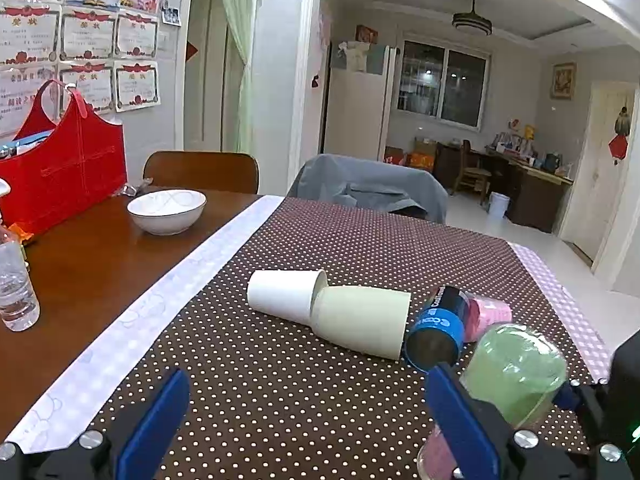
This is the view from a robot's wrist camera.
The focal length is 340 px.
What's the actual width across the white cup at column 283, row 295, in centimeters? Best guess: 5.8 cm.
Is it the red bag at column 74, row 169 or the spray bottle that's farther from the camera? The red bag, it's more distant.
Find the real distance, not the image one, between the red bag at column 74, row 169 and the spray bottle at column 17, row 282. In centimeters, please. approx 47.3 cm
